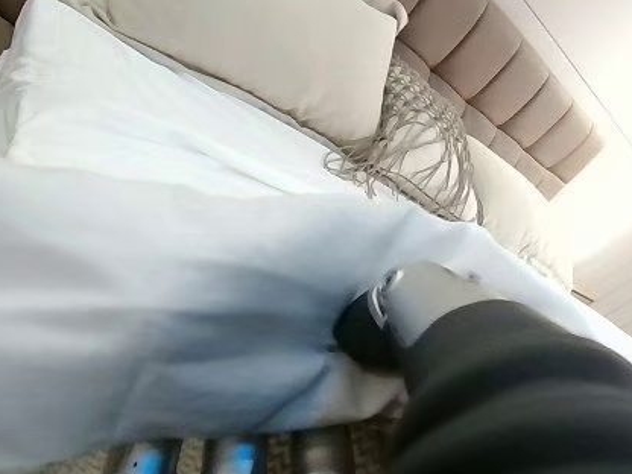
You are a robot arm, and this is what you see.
**Of the spot at <265, 190> and the spot at <546, 9>, which is a longer way from the camera? Reply in plain English.**
The spot at <546, 9> is further.

**Which one is less deep in the scene, the spot at <447, 158> or the spot at <424, 290>? Reply in plain English.**
The spot at <424, 290>.

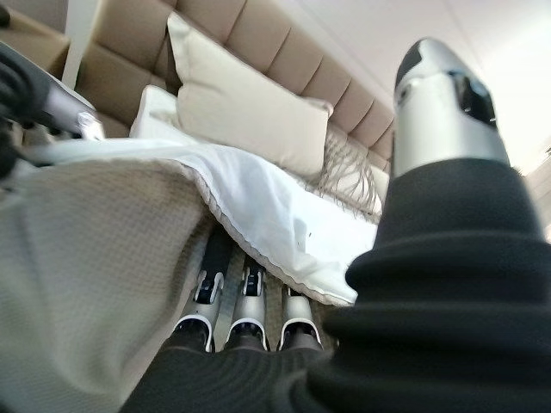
**Of the spot at <206, 107> and the spot at <375, 46>, which is a longer way from the camera? Reply in plain English.**
The spot at <375, 46> is further.

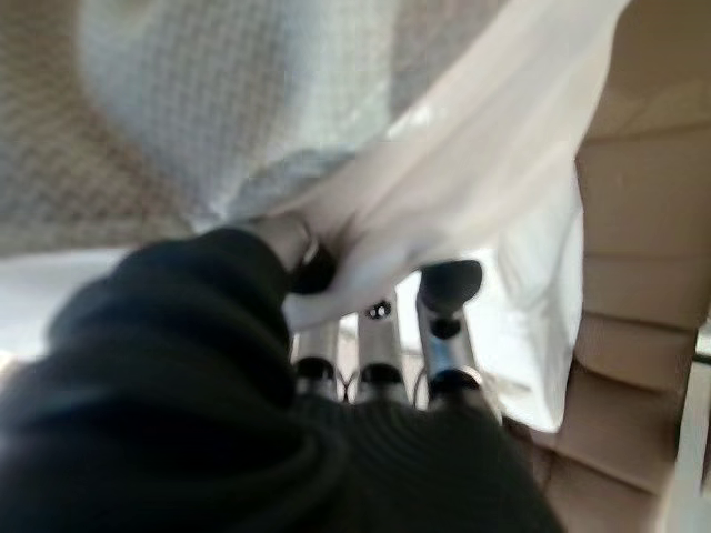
**Of the spot at <561, 508> and the spot at <516, 239>, which is a longer way from the camera? Reply in plain English.**
The spot at <561, 508> is further.

